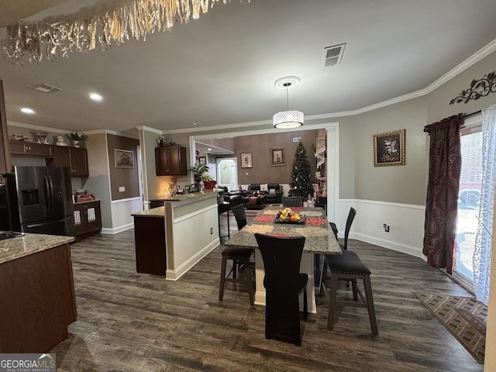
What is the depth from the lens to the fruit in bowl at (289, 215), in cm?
256.1
